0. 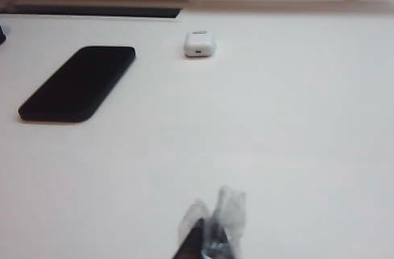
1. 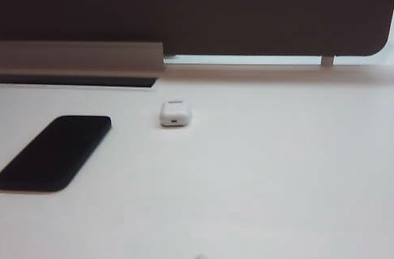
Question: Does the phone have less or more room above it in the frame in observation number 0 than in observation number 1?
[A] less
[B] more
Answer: [A] less

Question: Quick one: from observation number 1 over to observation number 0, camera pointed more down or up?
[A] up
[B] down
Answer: [B] down

